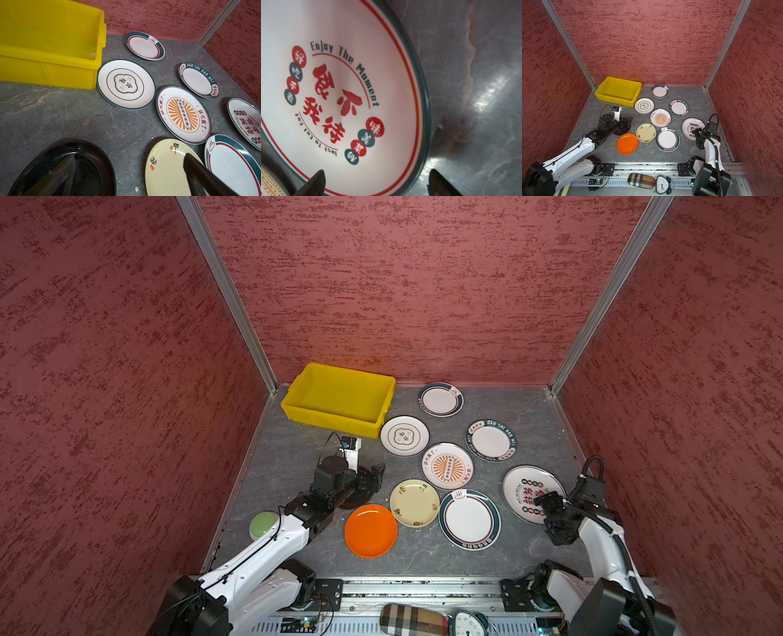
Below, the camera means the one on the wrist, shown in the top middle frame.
Query: Whether the red-lettered plate near (334,85) is to the gripper's right.
Result: nope
Query: Along the approach axis only, how far from the fingertips to the red-lettered plate near (334,85)? Report lengths in meters.
Result: 0.048
Query: Determine, in the wrist camera frame, whether the TCP must shift up or down to point straight at the red-lettered plate near (334,85).
Result: up
